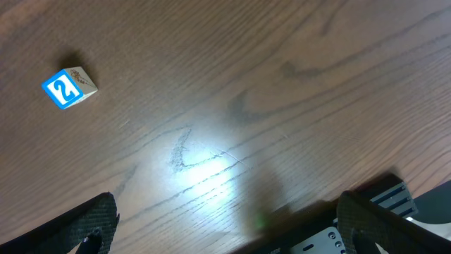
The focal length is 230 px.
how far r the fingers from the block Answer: Around 206mm.
